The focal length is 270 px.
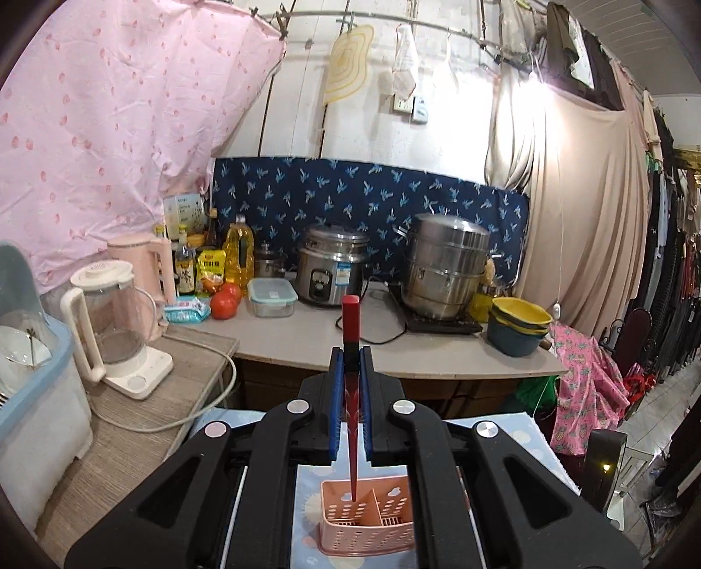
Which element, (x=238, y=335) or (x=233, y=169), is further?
(x=233, y=169)

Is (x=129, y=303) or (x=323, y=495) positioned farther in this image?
(x=129, y=303)

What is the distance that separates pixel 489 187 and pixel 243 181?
3.593 ft

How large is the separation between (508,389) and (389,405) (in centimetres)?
104.0

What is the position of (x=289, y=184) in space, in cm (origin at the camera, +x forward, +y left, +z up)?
(105.6, 25.8, 41.6)

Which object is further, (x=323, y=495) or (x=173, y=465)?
(x=323, y=495)

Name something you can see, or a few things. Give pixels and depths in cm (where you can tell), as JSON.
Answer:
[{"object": "red chopstick", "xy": [351, 333]}, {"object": "pink perforated utensil holder", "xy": [372, 525]}, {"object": "back counter", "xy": [306, 341], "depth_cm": 71.6}, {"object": "plastic bin", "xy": [39, 394]}, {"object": "glass kettle", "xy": [111, 323]}]

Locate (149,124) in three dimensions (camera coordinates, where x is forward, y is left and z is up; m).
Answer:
(0.529, 0.605, 0.480)

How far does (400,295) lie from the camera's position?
0.990m

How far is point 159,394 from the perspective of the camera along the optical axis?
0.380 meters

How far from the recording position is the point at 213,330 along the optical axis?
0.673 meters

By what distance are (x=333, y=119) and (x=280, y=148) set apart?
0.274m

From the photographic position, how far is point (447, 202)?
108.1 centimetres

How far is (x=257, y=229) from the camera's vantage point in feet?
3.741

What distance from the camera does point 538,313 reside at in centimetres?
78.8

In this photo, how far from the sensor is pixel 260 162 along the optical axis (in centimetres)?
101.8

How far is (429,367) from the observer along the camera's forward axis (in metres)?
0.675

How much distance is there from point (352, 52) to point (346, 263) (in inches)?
33.07
